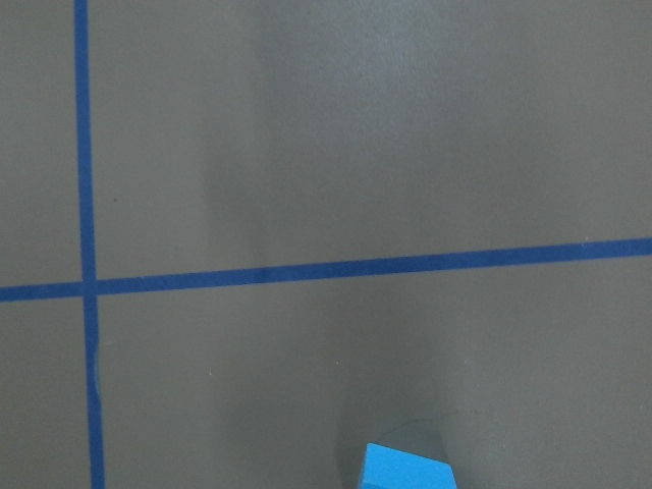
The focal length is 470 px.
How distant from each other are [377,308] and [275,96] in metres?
0.147

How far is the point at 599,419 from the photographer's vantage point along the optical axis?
10.50 inches

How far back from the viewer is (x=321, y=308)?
0.289 m

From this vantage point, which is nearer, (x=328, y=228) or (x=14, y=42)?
(x=328, y=228)

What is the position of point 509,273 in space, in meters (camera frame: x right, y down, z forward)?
(0.107, 0.018, 0.275)

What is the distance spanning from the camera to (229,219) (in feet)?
0.978

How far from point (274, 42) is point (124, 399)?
9.79 inches

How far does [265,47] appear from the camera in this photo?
0.981 feet

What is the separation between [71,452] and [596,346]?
1.090 ft

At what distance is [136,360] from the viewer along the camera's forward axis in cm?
30.3

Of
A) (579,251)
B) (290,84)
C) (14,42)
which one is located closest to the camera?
(579,251)

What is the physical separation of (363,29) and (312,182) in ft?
0.330

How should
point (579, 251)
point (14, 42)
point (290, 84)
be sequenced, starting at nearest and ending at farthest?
point (579, 251), point (290, 84), point (14, 42)

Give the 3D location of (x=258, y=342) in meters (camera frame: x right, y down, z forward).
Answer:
(-0.042, 0.062, 0.293)

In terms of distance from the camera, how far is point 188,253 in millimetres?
301

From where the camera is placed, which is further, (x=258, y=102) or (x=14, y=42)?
(x=14, y=42)

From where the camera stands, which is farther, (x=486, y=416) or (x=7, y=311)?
(x=7, y=311)

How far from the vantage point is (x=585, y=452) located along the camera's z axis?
0.267 m

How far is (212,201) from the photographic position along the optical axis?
30.0 cm

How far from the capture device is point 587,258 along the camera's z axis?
27.0 centimetres

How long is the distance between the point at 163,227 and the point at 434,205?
17.2 centimetres

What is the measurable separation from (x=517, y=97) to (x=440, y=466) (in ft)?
0.720

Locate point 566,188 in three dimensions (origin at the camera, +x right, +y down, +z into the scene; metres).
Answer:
(0.140, -0.031, 0.272)
